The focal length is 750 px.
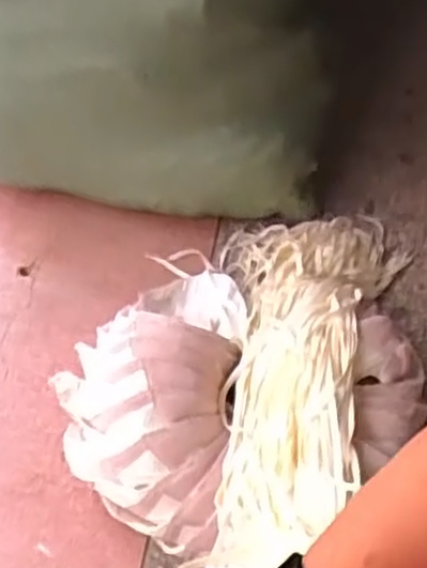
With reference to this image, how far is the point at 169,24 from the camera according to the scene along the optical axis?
3.335 ft

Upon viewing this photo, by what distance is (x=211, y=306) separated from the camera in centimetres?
109.9

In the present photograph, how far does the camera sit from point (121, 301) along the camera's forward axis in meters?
1.150

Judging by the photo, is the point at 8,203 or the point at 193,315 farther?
the point at 8,203

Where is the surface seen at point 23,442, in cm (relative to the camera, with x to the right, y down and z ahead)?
(-24.7, 20.7, 100.0)

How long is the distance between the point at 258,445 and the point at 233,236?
47.2 centimetres

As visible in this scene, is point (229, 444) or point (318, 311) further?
point (318, 311)

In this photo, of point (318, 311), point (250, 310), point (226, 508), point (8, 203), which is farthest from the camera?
point (8, 203)

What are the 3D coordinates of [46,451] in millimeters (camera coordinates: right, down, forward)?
(-214, 217, 987)

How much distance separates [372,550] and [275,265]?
0.854 metres

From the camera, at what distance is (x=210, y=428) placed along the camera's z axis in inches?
34.24

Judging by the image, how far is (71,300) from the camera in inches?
45.65

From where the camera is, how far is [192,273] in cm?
119.0

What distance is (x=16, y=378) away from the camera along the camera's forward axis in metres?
1.084

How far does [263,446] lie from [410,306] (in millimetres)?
414

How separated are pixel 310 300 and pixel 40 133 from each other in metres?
0.489

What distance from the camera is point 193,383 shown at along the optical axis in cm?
88.0

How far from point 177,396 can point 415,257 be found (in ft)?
1.809

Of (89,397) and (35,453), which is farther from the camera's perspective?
(35,453)

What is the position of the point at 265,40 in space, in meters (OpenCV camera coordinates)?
(0.077, -0.350, 1.066)

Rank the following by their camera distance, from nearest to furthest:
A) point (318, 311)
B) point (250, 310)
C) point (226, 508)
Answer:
point (226, 508), point (318, 311), point (250, 310)

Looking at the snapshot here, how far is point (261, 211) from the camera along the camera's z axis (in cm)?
123.3

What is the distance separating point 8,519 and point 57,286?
36.7 cm
